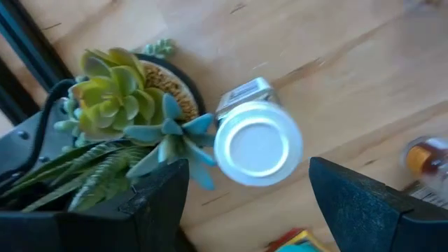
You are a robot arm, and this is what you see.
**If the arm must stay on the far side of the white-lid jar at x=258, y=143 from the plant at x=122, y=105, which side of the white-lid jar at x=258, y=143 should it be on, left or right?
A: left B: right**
B

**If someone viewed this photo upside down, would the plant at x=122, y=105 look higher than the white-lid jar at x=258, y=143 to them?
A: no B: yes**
A

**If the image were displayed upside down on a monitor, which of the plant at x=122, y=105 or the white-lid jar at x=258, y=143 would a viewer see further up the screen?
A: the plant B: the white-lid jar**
B

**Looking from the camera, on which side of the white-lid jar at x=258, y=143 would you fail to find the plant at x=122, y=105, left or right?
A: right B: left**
A

